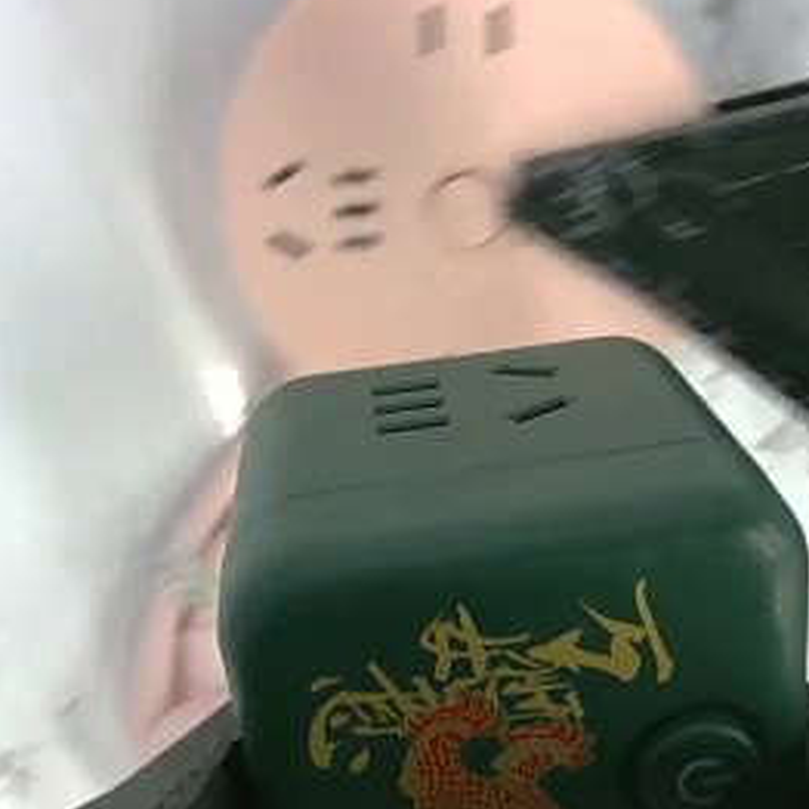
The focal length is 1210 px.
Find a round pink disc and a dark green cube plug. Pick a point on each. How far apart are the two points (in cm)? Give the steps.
Round pink disc: at (446, 137), depth ≈ 23.1 cm
Dark green cube plug: at (507, 631), depth ≈ 10.5 cm
Gap across the image ≈ 9.0 cm
Depth gap = 23.1 − 10.5 = 12.6 cm
Total distance = √(gap across the image² + depth gap²) = √(9.0² + 12.6²) = 15.5 cm
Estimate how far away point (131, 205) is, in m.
0.257
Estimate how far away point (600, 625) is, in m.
0.106
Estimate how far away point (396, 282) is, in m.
0.243
